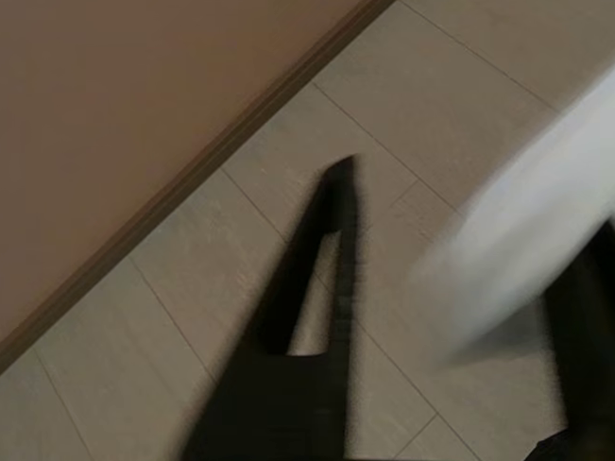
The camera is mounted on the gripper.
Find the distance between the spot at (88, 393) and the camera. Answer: roughly 92.3 cm
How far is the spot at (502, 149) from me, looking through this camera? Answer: roughly 80.4 cm
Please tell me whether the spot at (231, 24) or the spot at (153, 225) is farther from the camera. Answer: the spot at (153, 225)
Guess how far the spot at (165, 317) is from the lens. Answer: roughly 91.7 cm
